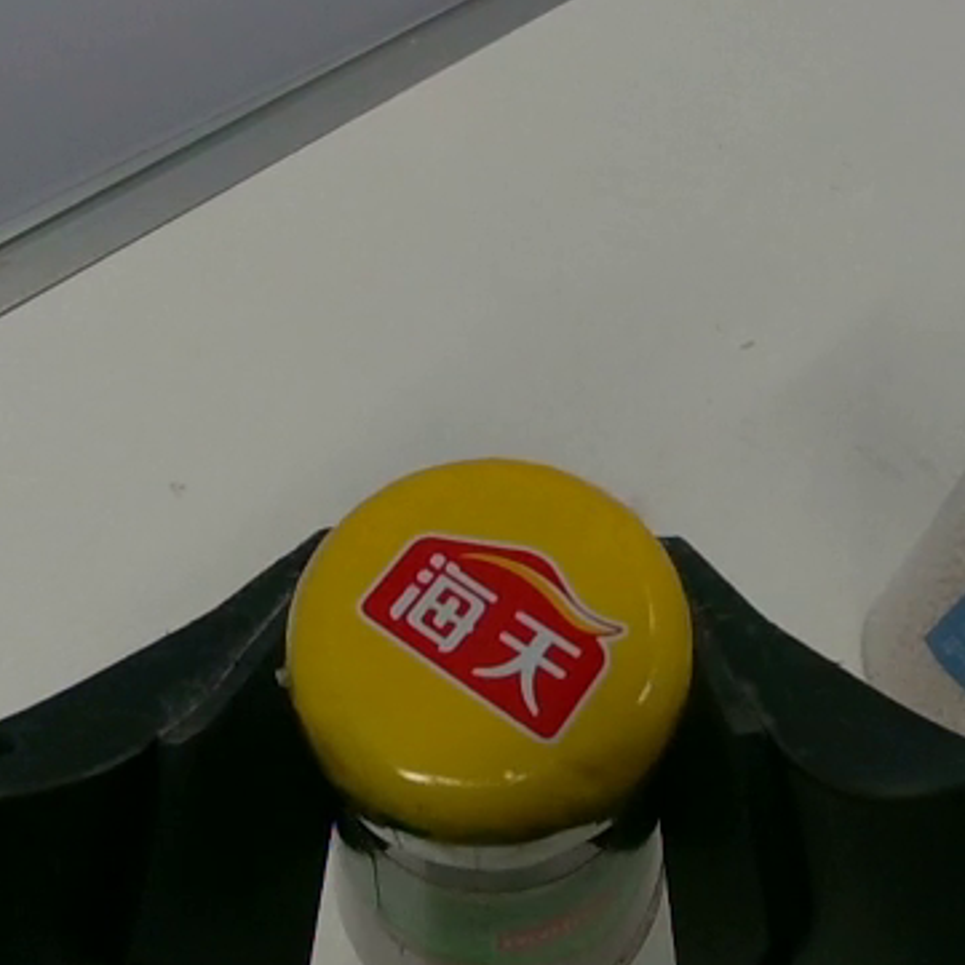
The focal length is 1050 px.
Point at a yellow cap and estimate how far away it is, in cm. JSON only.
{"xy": [490, 621], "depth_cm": 7.5}
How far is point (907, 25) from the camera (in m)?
0.413
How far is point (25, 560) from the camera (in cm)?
28.6
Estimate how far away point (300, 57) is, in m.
0.415
